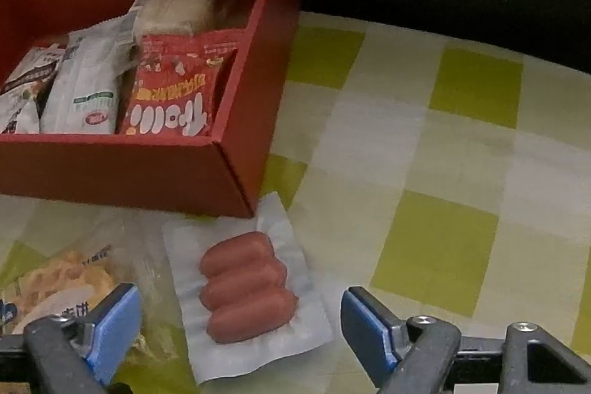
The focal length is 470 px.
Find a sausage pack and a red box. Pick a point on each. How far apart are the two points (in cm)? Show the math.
Sausage pack: pixel (251, 303), depth ~ 21.6 cm
Red box: pixel (212, 173), depth ~ 21.8 cm
Gap across the image ~ 6.4 cm
Depth gap = 21.8 - 21.6 = 0.2 cm
Distance = sqrt(gap across the image**2 + depth gap**2) = sqrt(6.4**2 + 0.2**2) = 6.4 cm
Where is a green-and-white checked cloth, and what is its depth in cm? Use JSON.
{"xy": [490, 188], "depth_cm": 22.3}
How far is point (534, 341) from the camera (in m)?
0.08
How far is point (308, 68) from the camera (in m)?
0.30
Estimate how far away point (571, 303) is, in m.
0.18
